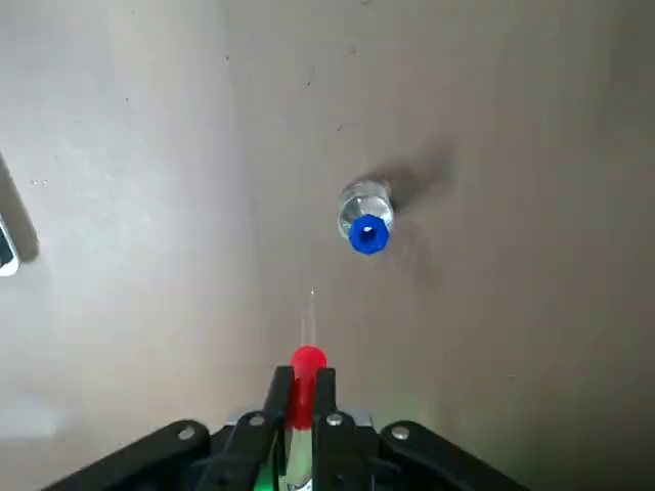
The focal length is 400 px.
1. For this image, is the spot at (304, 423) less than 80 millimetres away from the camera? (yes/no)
no
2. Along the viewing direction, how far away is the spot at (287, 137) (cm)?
42.2 centimetres
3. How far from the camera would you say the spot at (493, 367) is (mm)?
540 millimetres
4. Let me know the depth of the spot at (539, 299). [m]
0.496 metres
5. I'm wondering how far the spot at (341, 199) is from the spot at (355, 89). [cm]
11.5 centimetres
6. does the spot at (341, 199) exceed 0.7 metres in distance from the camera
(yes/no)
no
